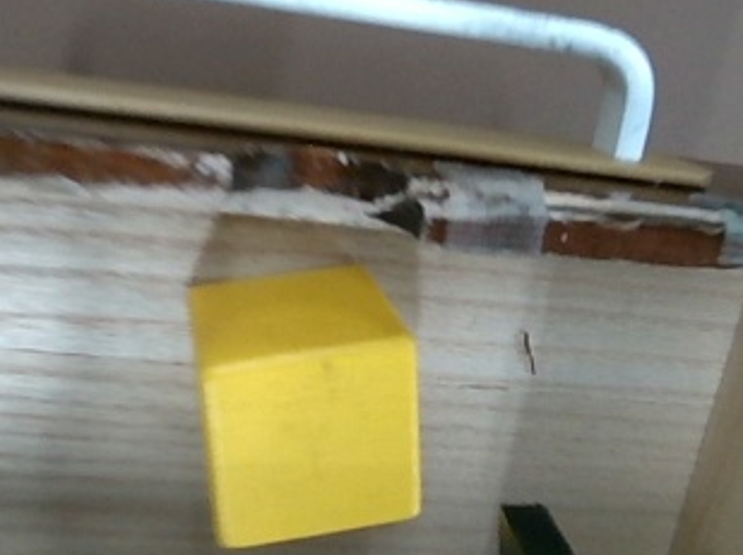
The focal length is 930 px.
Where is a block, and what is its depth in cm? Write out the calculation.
Position in the image: (308, 404)
Edges: (296, 270), (327, 534)
Size in pixels = sqrt((327 - 296)**2 + (534 - 270)**2) = 266 px
True size ~ 6.2 cm
Depth = focal length * true size / size in pixels = 930 * 6.2 / 266 = 21.7 cm
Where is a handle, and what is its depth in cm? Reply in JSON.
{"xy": [284, 1], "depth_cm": 19.7}
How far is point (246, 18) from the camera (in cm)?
34.7
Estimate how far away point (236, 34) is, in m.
0.349
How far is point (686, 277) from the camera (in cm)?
25.3
